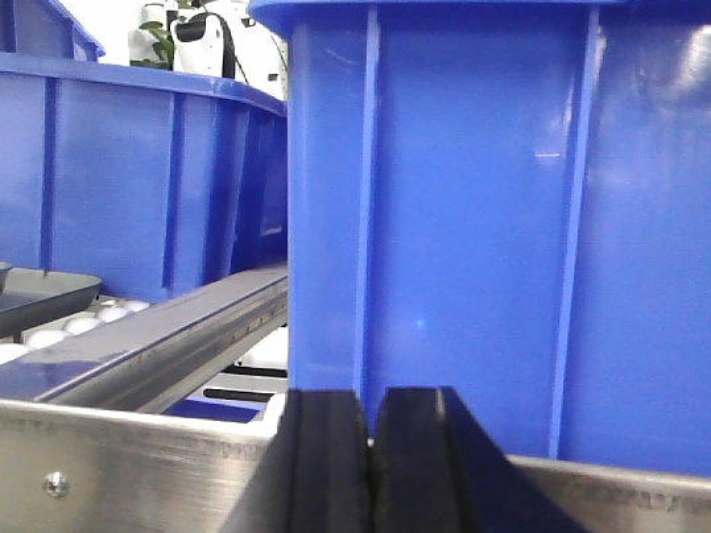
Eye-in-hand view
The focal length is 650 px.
**Which lies at the greater depth: the surface at (520, 156) or the surface at (358, 445)? Answer in a sentence.**
The surface at (520, 156) is further away.

**Guess how far the surface at (637, 155) is from the lens. Tell me briefly.**
19.9 cm from the camera.

**how far is the surface at (414, 108) from the blue bin located at (532, 211) in real life
Tell me briefly.**
About 5.0 cm apart.

